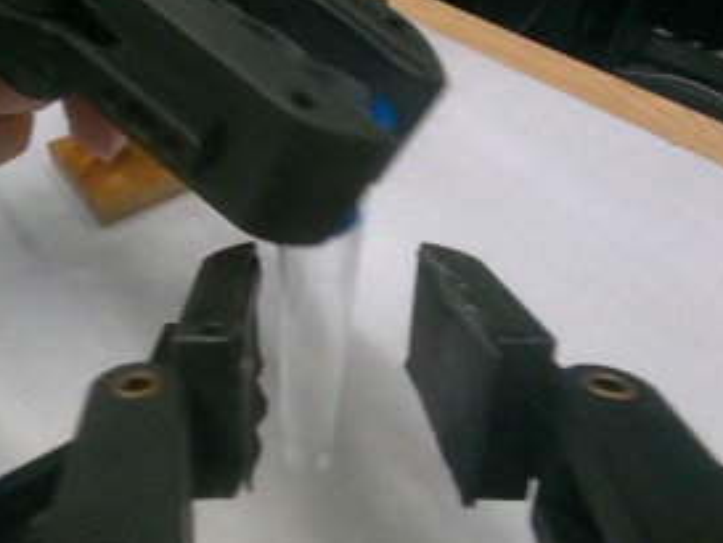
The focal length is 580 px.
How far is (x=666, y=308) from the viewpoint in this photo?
0.293 meters

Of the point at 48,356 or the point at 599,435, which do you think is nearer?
the point at 599,435

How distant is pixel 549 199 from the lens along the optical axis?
1.123 feet

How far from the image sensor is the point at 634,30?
5.522 ft

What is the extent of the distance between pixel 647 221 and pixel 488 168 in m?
0.089

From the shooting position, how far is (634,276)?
0.306m

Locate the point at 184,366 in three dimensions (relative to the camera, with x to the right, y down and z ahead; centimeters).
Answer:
(-2.4, 1.3, 7.4)

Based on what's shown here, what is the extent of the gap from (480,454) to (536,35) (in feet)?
5.311

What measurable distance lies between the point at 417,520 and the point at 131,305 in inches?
5.88

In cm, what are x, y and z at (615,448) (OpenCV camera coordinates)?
(2.6, 1.9, 6.5)

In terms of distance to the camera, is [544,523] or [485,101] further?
[485,101]

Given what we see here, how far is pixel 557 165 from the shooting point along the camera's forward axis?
0.367 metres

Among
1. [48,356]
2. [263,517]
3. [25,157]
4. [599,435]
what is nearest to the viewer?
[599,435]

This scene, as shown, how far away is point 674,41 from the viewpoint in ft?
6.681

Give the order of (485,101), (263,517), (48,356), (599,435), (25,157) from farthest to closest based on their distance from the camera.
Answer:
1. (485,101)
2. (25,157)
3. (48,356)
4. (263,517)
5. (599,435)

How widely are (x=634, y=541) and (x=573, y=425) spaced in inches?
0.66

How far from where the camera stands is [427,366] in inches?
4.03

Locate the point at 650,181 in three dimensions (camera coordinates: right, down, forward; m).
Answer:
(0.168, -0.054, 0.365)

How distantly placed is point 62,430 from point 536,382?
7.54 inches

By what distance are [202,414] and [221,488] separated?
0.044 ft

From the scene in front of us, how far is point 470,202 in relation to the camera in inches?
13.12

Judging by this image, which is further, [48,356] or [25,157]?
[25,157]

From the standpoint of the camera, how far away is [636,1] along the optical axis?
58.93 inches
